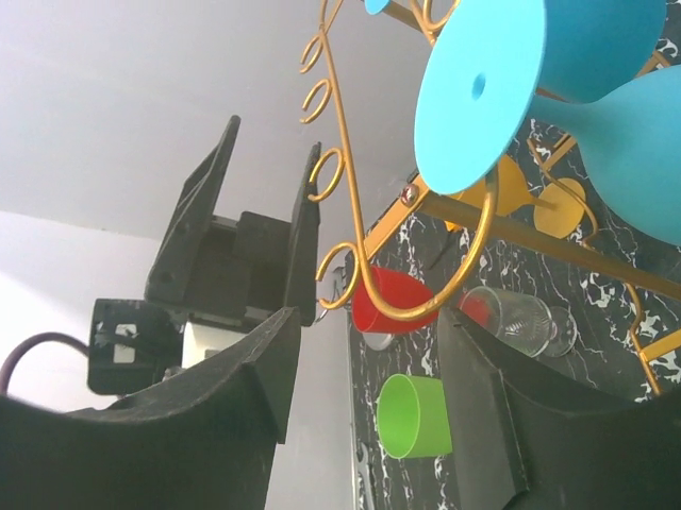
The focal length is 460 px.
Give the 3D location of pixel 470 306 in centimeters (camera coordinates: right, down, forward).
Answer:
(14.0, 5.5, 48.4)

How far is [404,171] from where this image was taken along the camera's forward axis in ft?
2.795

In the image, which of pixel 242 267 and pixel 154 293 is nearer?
pixel 154 293

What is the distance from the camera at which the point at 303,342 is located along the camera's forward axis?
3.439 feet

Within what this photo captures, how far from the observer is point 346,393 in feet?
3.379

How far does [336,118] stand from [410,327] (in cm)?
37.1

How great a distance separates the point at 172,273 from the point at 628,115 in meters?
0.251

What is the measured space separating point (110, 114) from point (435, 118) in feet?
2.300

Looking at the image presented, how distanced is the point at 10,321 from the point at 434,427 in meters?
0.769

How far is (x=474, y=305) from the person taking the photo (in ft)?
1.584

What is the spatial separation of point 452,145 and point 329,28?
0.509m

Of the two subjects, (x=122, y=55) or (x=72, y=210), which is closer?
(x=122, y=55)

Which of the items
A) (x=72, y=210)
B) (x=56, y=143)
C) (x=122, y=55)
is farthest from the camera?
(x=72, y=210)

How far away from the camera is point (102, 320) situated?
0.365m

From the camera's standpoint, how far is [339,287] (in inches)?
45.18

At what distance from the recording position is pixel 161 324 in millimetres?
369

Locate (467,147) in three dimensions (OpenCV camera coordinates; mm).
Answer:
(42, -36, 150)

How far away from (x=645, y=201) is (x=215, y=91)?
65.0 cm

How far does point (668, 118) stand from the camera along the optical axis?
16.5cm

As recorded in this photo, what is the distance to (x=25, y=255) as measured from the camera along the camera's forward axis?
0.893 metres

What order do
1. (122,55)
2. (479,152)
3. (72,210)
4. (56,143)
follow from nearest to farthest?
(479,152), (122,55), (56,143), (72,210)

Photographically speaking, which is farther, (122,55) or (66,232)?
(66,232)

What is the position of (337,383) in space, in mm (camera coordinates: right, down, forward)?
(-4, 287, 1035)
